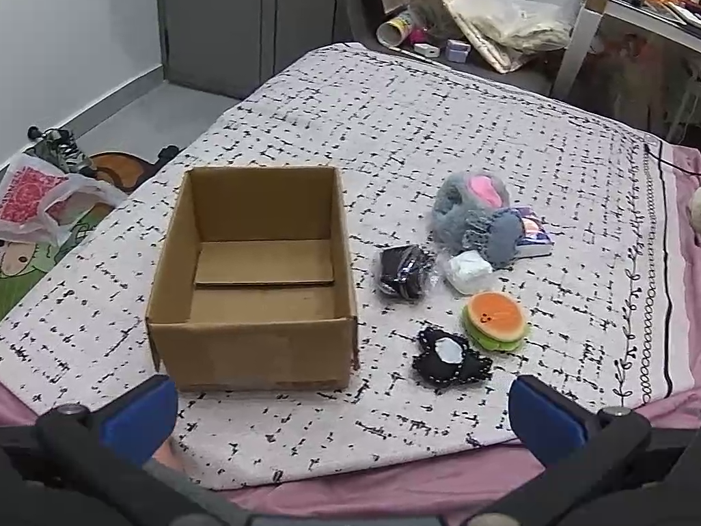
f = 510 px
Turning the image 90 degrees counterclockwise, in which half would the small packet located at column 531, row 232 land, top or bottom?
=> top
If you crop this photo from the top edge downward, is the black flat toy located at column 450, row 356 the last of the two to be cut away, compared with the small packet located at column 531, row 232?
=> yes
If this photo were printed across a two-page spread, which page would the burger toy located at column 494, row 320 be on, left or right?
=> right
